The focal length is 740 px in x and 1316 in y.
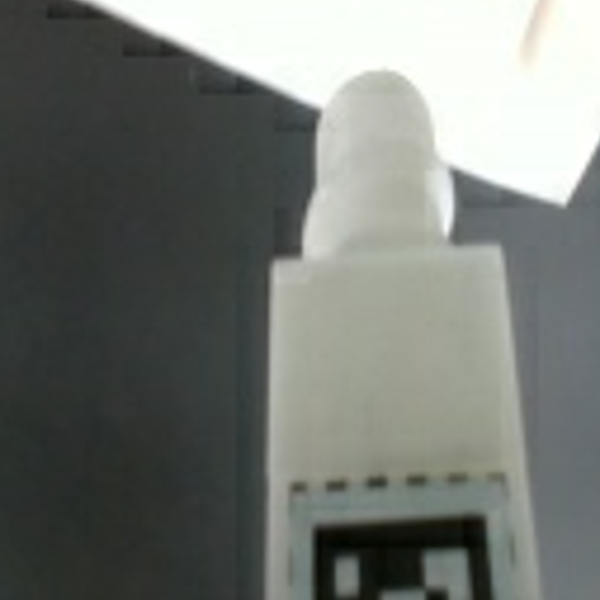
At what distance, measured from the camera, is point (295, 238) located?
0.862 ft

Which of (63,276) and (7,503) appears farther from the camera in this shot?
(7,503)

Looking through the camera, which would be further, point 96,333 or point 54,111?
point 96,333

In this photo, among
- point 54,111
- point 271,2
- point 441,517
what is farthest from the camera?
point 54,111

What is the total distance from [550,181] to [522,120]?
16mm

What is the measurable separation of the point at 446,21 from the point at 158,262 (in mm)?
133

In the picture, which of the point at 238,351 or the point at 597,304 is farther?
the point at 238,351

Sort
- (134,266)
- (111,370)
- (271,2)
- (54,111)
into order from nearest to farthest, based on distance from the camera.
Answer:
(271,2)
(54,111)
(134,266)
(111,370)

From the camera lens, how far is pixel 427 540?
7.5 centimetres

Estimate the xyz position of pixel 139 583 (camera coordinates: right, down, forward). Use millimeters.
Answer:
(-84, 84, 399)

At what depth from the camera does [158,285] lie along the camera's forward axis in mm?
282

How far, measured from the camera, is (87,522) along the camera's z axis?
372 millimetres

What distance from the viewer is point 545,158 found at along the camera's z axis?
195 millimetres

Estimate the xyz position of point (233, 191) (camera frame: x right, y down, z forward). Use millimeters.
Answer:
(-22, -21, 255)

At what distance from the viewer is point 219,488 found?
34.8cm

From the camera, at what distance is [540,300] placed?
26.4 cm

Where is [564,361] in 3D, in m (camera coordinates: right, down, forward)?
(0.101, 0.013, 0.279)

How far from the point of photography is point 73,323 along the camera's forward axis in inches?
11.73

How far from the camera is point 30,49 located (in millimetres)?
235

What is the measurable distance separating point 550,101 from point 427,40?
3.3cm

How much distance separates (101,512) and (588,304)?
23.1cm

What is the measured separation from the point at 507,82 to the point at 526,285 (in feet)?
0.284

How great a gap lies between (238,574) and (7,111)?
0.621 ft
